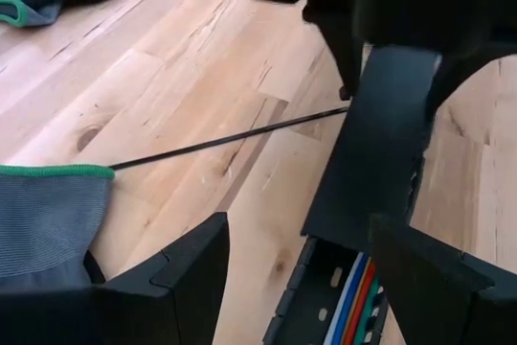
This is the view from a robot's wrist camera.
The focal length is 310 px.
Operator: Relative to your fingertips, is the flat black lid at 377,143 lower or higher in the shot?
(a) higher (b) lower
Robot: a
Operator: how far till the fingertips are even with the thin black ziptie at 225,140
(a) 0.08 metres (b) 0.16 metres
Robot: b
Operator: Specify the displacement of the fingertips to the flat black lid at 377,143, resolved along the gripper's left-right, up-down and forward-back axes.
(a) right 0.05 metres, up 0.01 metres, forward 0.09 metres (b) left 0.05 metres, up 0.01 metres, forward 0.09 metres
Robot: a
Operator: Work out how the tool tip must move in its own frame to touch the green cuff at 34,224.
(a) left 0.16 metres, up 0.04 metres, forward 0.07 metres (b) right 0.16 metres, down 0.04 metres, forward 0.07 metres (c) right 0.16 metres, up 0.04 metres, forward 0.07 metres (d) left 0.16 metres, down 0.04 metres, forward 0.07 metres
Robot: d
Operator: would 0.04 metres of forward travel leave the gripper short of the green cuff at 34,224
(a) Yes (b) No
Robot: a
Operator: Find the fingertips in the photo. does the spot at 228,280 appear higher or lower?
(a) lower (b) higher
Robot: a
